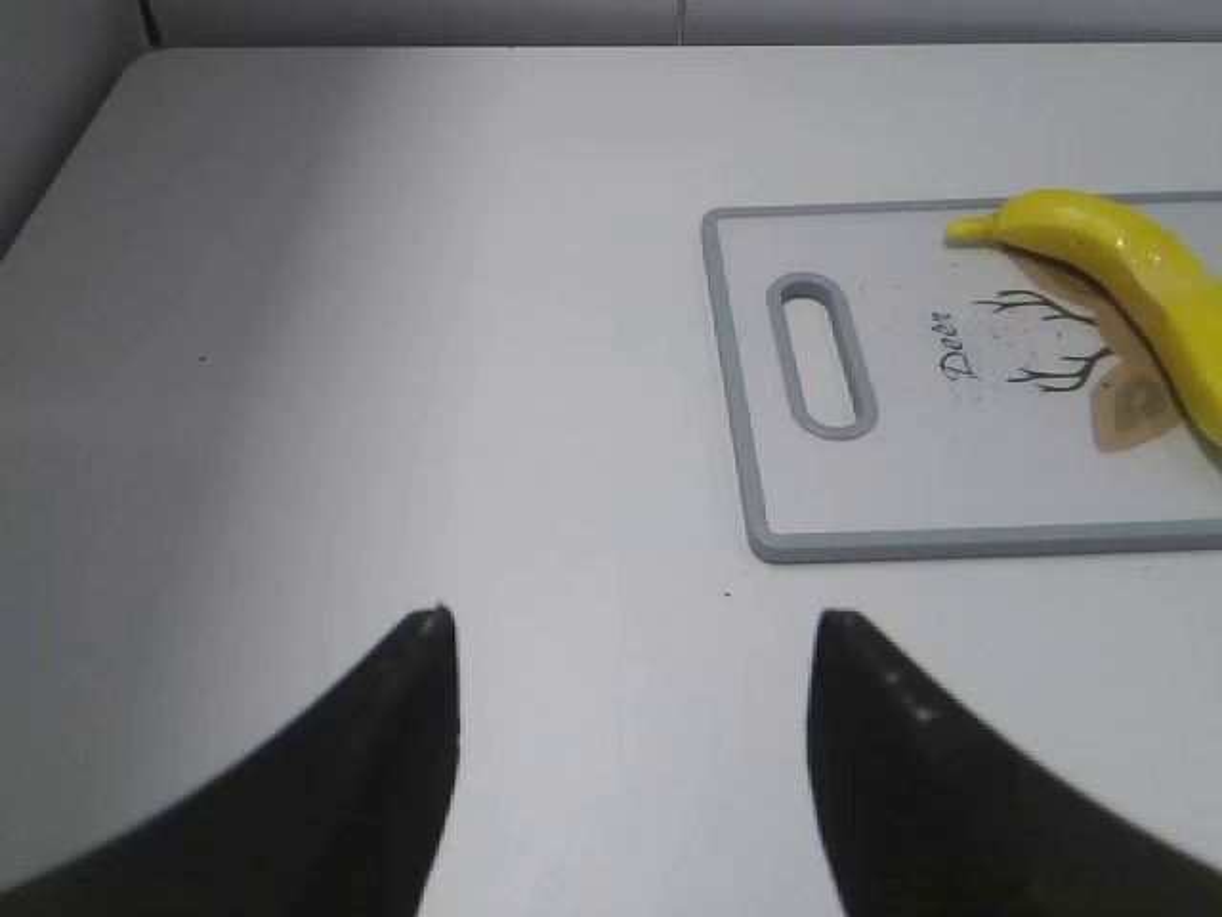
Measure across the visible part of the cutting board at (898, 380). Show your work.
Actual size ≈ 20.5 cm
Edge pixels: (727, 386), (1160, 372)
Size in the image = √((1160 − 727)² + (386 − 372)²) = 433 px
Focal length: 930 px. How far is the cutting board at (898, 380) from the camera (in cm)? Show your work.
Distance from the camera = focal length × actual size ÷ size in the image = 930 × 20.5 ÷ 433 = 44.0 cm
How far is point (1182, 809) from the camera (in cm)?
32.8
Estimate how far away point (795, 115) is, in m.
0.600
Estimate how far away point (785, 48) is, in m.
0.654
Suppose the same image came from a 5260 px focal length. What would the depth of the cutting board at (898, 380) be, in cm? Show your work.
Distance from the camera = focal length × actual size ÷ size in the image = 5260 × 20.5 ÷ 433 = 249.0 cm
